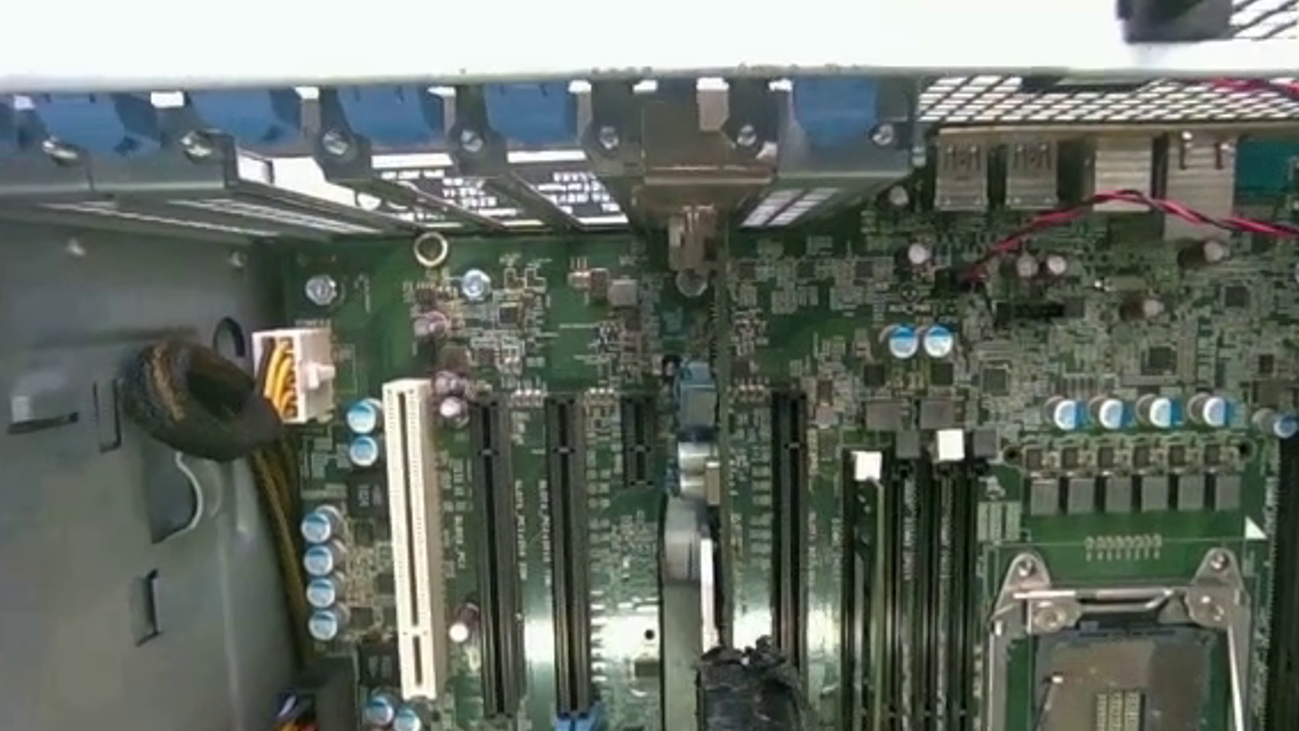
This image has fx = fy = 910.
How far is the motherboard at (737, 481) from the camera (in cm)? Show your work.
Physical size ≈ 27.6 cm
Edge pixels: (303, 462), (1285, 507)
Apparent size = sqrt((1285 - 303)^2 + (507 - 462)^2) = 983 px
Depth = focal length * physical size / apparent size = 910 * 27.6 / 983 = 25.6 cm
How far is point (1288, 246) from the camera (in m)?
0.246
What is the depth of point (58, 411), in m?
0.165
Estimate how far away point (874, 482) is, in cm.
23.0
